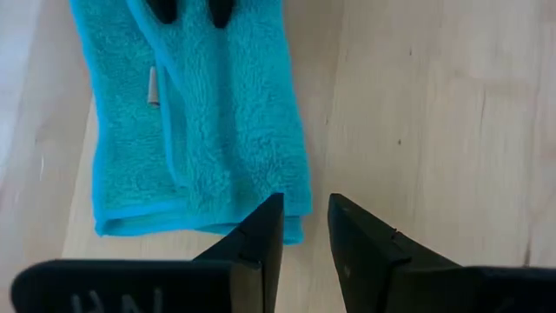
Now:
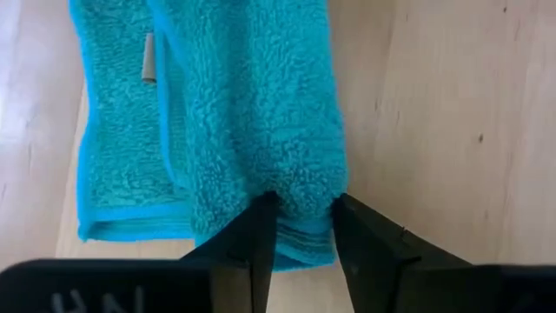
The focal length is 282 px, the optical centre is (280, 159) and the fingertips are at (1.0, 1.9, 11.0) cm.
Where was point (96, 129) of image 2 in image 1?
[108, 143]
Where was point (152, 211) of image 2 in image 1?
[157, 208]
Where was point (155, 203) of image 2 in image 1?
[159, 201]
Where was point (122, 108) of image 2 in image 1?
[130, 126]
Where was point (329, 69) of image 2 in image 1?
[291, 87]
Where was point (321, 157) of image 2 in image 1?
[288, 149]
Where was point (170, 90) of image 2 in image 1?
[171, 111]
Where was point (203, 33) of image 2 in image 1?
[199, 66]
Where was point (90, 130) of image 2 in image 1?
[102, 145]
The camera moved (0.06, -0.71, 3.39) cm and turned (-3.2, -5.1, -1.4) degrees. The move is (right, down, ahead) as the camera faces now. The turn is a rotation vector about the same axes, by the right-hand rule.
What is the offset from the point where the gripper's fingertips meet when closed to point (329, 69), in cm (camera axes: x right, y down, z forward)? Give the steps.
Match in image 1: (291, 87)
Lens distortion: small, but the point shifts too little to triangulate reliably
Depth ~ 10.1 cm
Right of the camera = (x - centre x) * depth / focal length = (329 - 280) * 10.1 / 282 = 1.8 cm
Down from the camera = (y - centre y) * depth / focal length = (69 - 159) * 10.1 / 282 = -3.2 cm
From the fingertips = (right, down, depth) - fingertips = (1.8, -3.2, 10.1) - (1.0, 1.9, 11.0) = (0.8, -5.1, -0.9) cm
Between the fingers? no
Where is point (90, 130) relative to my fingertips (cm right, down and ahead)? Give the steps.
Match in image 1: (102, 145)
Lens distortion: small
Without the rotation = (102, 145) rotated by (3.2, 5.1, 1.4) degrees = (135, 126)
Shift in x = 135 - 90 = 45 px
Pixels from centre = 135 - 280 = -145 px
Depth = (focal length * move right - pixels from centre * move ahead) / shift = (282 * 0.06 - (-145) * 3.39) / 45 = (16.92 - (-491.55)) / 45 = 508.47 / 45 = 11.3 cm
Right of the camera = (x - centre x) * depth / focal length = (90 - 280) * 11.3 / 282 = -7.6 cm
Down from the camera = (y - centre y) * depth / focal length = (130 - 159) * 11.3 / 282 = -1.2 cm
From the fingertips = (right, down, depth) - fingertips = (-7.6, -1.2, 11.3) - (1.0, 1.9, 11.0) = (-8.6, -3.1, 0.3) cm
Between the fingers? no
